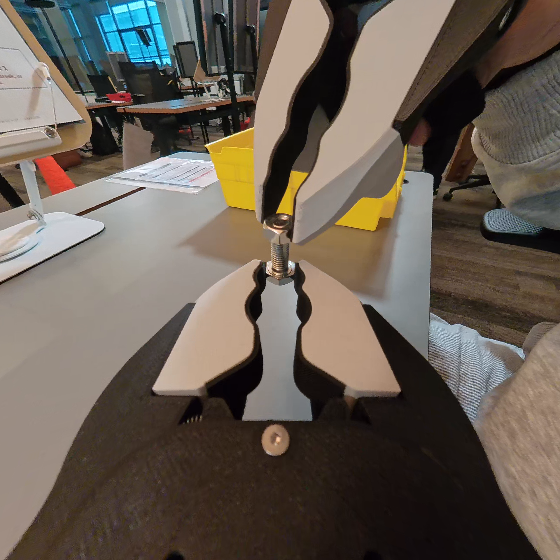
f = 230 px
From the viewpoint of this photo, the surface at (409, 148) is 3.104 m away.
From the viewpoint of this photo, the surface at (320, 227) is 0.102 m away.
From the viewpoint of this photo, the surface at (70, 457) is 0.051 m away.
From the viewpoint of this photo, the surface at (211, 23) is 0.852 m away.
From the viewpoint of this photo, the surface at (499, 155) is 0.179 m away.
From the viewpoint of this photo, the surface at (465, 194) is 2.138 m away.
